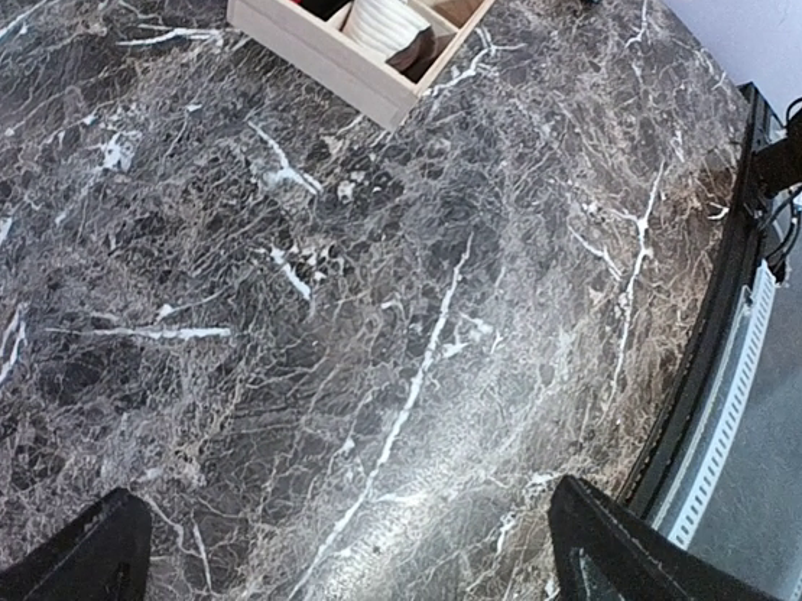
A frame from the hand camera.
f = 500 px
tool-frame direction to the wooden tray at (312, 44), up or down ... up
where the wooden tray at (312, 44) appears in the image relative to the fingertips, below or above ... above
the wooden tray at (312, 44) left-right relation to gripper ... left
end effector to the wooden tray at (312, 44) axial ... 294 millimeters
